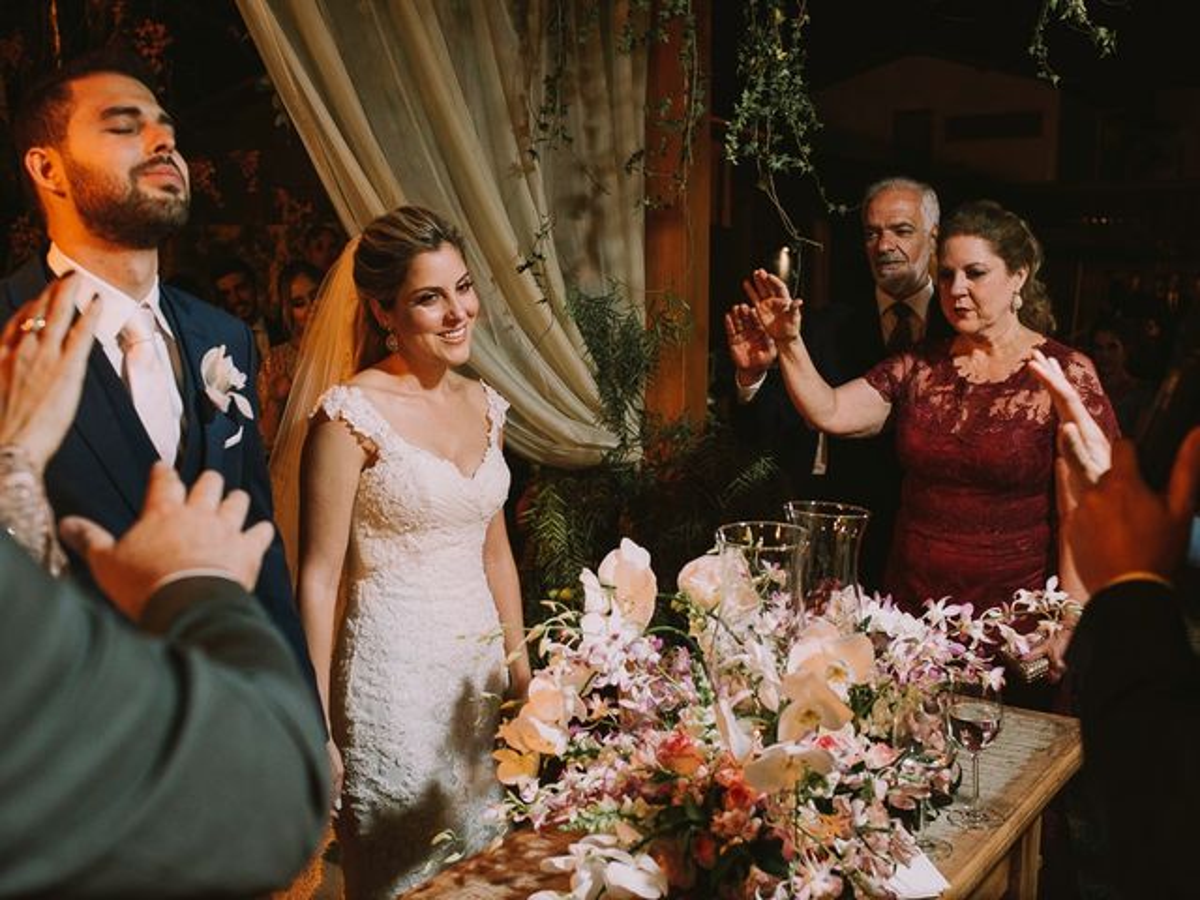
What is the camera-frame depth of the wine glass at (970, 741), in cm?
181.9
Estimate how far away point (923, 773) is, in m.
1.681
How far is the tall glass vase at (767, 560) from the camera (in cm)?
159.7
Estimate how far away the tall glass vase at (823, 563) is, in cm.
169.9
